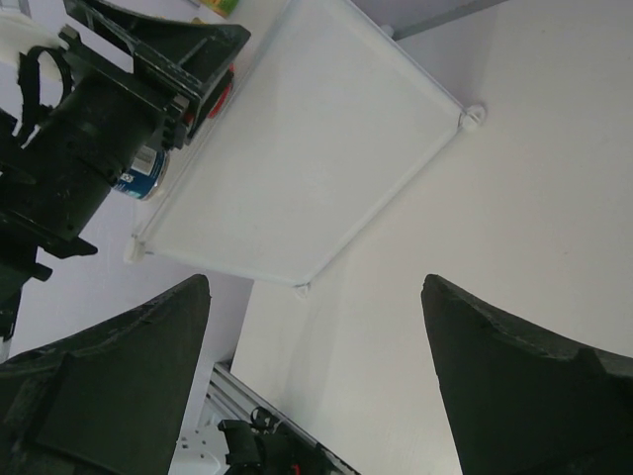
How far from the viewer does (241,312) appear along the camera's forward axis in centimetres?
90.9

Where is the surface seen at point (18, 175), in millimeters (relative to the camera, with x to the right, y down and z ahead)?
(-181, -37, 230)

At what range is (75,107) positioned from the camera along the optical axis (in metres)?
0.25

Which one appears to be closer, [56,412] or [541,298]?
[56,412]

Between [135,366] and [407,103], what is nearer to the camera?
[135,366]

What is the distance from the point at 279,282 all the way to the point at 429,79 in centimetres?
39.9

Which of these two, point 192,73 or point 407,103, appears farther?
point 407,103

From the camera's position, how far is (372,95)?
1.511 ft

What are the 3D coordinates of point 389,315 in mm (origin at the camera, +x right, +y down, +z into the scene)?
(101, 114, 564)

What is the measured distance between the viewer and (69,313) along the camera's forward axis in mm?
688

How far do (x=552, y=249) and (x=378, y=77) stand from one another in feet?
0.91

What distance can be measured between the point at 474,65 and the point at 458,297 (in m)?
0.56

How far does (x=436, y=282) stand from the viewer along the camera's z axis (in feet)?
0.43

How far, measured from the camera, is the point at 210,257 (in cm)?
57.3

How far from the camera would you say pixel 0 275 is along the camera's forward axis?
0.23 meters

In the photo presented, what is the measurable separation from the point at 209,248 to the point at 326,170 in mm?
204

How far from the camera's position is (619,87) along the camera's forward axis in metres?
0.42
